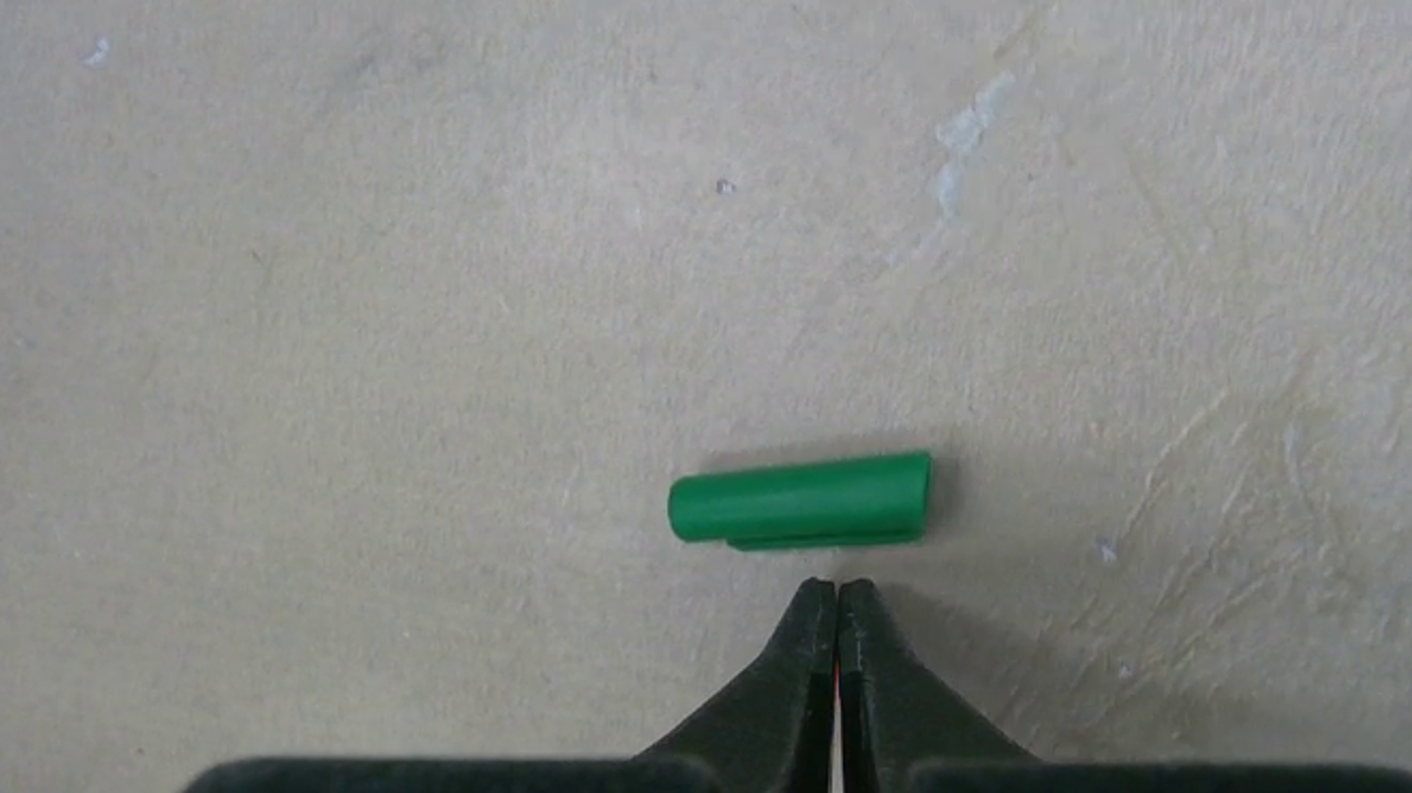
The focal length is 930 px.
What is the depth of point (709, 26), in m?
0.133
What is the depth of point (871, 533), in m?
0.141
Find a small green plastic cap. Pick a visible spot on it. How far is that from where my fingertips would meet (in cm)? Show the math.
Where the fingertips would meet: pixel (837, 600), depth ≈ 15.0 cm
Small green plastic cap: pixel (852, 501), depth ≈ 13.8 cm
Forward = object depth - fingertip depth = 13.8 - 15.0 = -1.2 cm
Right of the fingertips ≈ 0.2 cm
Down from the fingertips ≈ -1.6 cm
Total distance = √(forward² + right² + down²) = √((-1.2)² + 0.2² + (-1.6)²) = 2.0 cm
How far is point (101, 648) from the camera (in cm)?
20.0
